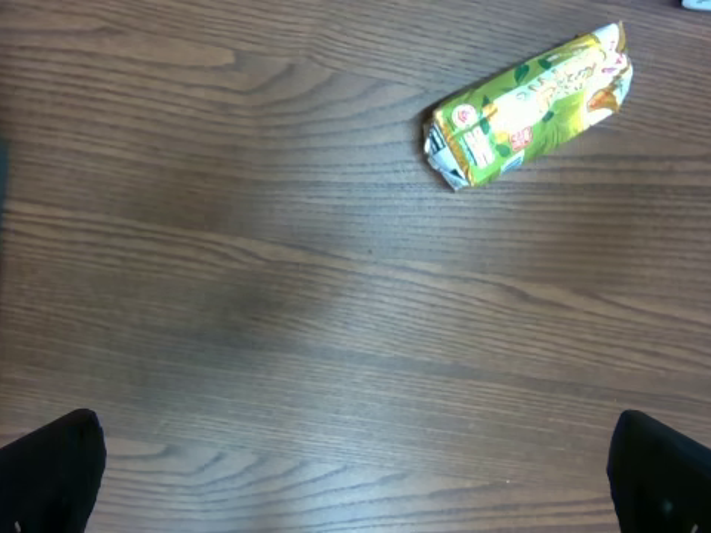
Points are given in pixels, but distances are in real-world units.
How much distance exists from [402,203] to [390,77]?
0.09m

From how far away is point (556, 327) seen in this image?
0.37 metres

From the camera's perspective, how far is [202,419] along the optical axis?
0.35 m

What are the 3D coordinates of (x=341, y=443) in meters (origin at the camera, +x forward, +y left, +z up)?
(0.367, 0.011, -0.136)

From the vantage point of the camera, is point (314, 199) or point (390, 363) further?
point (390, 363)

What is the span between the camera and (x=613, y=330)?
0.37m

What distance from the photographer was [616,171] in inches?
14.00

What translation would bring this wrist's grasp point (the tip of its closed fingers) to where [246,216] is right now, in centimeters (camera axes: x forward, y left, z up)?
(24.0, 7.4, 6.9)

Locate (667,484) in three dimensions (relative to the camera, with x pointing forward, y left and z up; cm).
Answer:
(7.3, -4.7, -3.3)

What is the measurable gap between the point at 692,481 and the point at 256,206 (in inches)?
11.80

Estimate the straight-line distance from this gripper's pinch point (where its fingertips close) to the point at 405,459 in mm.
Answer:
305

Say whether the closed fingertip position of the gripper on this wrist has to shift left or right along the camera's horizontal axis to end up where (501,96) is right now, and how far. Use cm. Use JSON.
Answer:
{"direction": "right", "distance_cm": 9.4}

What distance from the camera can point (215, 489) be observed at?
1.194 ft

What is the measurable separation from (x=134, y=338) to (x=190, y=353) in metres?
0.04

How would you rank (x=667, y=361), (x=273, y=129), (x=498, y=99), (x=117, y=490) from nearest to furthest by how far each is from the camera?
(x=498, y=99)
(x=273, y=129)
(x=117, y=490)
(x=667, y=361)

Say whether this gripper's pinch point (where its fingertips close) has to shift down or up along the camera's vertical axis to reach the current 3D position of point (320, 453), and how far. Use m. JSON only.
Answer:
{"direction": "down", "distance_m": 0.110}

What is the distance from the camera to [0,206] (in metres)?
0.32

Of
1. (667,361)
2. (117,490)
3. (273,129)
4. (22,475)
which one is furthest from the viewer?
(667,361)

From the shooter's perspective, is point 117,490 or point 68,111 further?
point 117,490

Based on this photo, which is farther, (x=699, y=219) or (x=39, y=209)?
(x=699, y=219)

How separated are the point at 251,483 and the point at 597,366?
11.19 inches

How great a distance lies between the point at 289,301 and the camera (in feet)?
1.14

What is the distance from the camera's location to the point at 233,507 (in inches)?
14.46

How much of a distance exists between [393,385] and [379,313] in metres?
0.06

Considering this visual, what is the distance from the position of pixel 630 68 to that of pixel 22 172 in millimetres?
407

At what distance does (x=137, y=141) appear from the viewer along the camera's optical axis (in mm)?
321

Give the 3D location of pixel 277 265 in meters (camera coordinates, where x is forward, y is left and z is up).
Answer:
(0.342, 0.056, 0.000)
